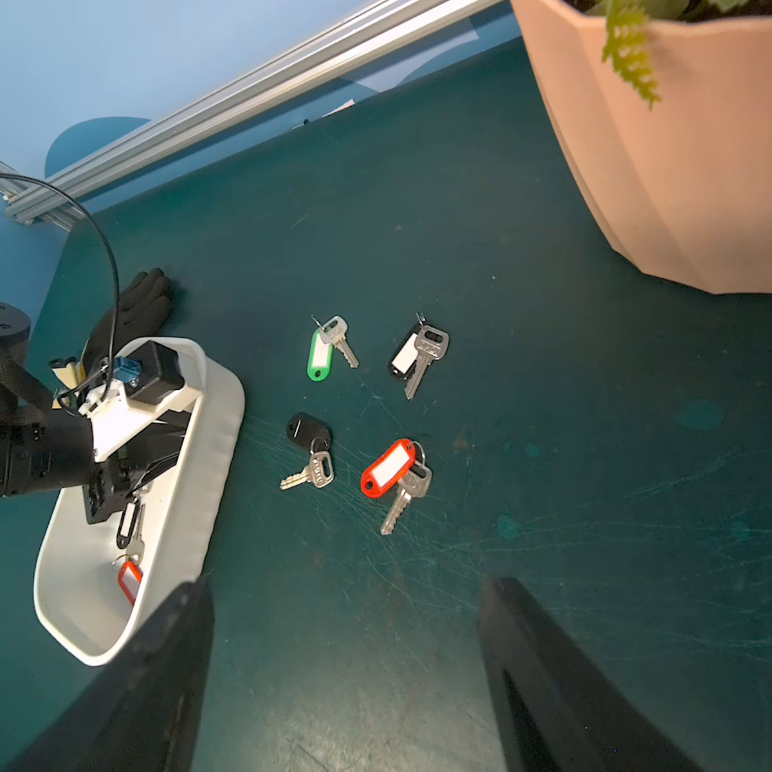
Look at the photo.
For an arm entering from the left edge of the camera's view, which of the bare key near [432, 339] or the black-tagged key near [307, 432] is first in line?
the black-tagged key
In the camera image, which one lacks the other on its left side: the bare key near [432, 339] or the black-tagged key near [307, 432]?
the black-tagged key
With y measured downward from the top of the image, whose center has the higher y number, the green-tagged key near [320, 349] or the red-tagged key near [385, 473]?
the red-tagged key
